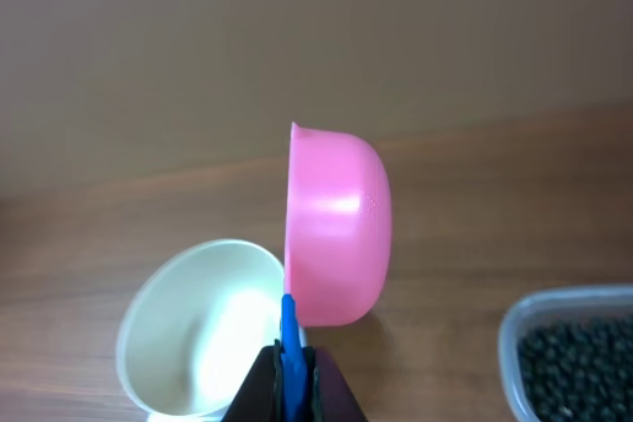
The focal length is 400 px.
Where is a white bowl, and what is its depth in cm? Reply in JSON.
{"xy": [204, 314], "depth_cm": 42.3}
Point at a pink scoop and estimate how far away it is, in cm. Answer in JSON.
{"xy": [337, 234], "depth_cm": 11.6}
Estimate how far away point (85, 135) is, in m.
0.656
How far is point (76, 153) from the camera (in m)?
0.695
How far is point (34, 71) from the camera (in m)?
0.568
